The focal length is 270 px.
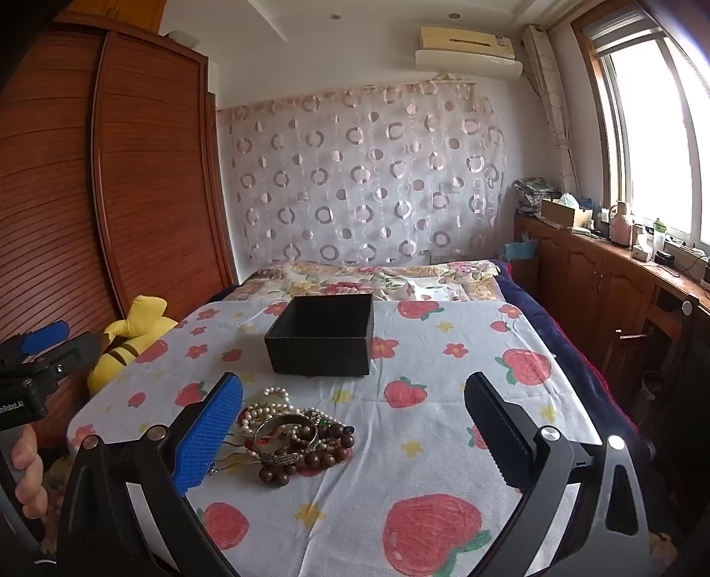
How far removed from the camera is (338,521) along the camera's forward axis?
0.16 meters

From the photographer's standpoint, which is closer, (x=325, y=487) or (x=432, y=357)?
(x=325, y=487)

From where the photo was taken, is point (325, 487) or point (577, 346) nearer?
point (325, 487)

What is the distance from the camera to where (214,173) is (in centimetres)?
124.6

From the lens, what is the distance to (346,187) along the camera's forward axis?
2.04 m

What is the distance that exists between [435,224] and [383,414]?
2041mm

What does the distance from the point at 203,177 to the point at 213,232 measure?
1.010 ft

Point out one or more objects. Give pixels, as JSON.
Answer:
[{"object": "wooden cabinet", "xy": [621, 284]}]

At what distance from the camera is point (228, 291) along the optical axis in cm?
133.8

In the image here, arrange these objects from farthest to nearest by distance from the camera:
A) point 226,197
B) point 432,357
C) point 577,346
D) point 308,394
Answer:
point 226,197, point 577,346, point 432,357, point 308,394

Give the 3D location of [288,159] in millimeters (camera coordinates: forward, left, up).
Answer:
(1977, 530, 1144)

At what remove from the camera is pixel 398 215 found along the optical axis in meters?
2.08

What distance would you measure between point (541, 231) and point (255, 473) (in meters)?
2.04

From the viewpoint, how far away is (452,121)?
5.564ft

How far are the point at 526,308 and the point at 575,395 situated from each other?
847mm

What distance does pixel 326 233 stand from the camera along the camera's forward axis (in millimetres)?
2208

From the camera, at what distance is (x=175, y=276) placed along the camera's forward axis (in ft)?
3.33

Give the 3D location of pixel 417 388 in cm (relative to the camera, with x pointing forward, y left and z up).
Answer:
(29.9, -7.4, -10.3)
